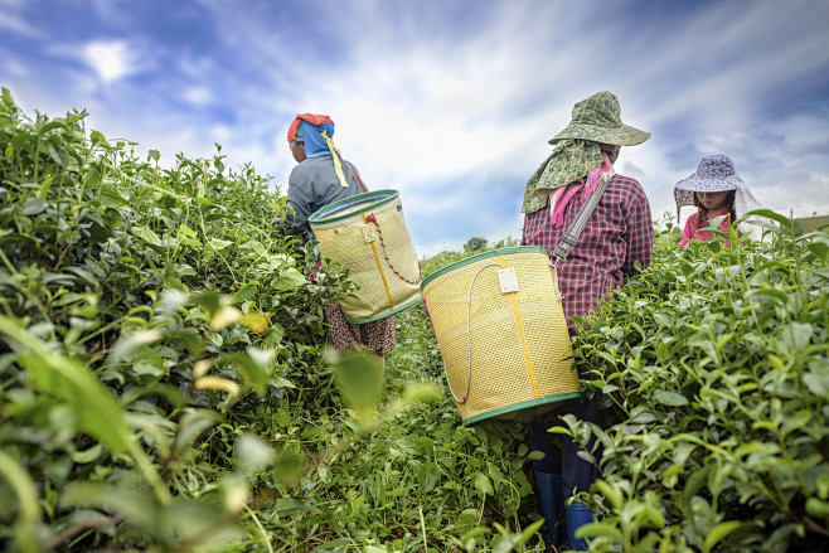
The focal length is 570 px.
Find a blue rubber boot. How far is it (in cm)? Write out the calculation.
Pixel: (552, 504)
Edges: (546, 473), (557, 547)
Size in pixels = sqrt((557 - 546)^2 + (547 - 473)^2) = 75 px
Actual size ≈ 24.7 cm
Depth = focal length * actual size / size in pixels = 570 * 24.7 / 75 = 187.7 cm
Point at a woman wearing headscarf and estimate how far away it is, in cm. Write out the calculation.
Pixel: (318, 194)
Edges: (300, 114), (381, 368)
Size in pixels = sqrt((381 - 300)^2 + (368 - 114)^2) = 267 px
Actual size ≈ 115.4 cm
Depth = focal length * actual size / size in pixels = 570 * 115.4 / 267 = 246.4 cm
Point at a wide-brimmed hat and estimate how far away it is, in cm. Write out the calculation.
Pixel: (601, 122)
Edges: (572, 119), (649, 132)
Size in pixels = sqrt((649 - 572)^2 + (132 - 119)^2) = 78 px
Actual size ≈ 30.0 cm
Depth = focal length * actual size / size in pixels = 570 * 30.0 / 78 = 219.2 cm
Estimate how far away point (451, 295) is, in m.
1.696
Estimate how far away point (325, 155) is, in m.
2.618
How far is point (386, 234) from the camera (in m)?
2.127
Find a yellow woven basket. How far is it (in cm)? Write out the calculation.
Pixel: (502, 334)
Edges: (480, 253), (524, 421)
Size in pixels = sqrt((524 - 480)^2 + (421 - 253)^2) = 174 px
Actual size ≈ 49.7 cm
Depth = focal length * actual size / size in pixels = 570 * 49.7 / 174 = 162.8 cm
